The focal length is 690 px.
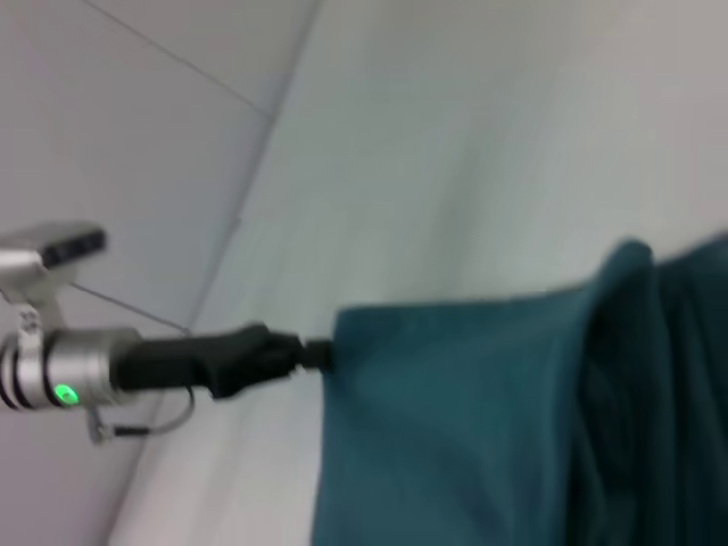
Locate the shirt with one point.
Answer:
[478,422]

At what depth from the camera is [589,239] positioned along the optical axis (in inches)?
15.95

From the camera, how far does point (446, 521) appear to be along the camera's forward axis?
0.374 metres

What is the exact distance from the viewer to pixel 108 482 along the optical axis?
0.920 meters

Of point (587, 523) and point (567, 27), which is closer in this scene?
point (587, 523)

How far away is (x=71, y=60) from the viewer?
951mm

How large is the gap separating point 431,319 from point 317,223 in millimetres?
318

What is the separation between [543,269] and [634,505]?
167 mm

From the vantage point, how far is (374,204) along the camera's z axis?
0.672 m

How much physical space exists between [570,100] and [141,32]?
74.8cm

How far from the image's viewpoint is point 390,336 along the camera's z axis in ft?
1.682

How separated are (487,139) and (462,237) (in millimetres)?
91

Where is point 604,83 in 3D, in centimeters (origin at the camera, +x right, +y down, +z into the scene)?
(15.5, -12.8, 46.0)

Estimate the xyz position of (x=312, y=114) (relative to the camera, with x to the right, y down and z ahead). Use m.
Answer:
(-0.082, -0.230, 0.978)

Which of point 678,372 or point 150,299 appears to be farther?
point 150,299

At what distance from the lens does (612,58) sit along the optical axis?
1.526 ft

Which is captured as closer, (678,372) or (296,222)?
(678,372)

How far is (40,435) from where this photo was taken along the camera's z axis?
0.879 meters
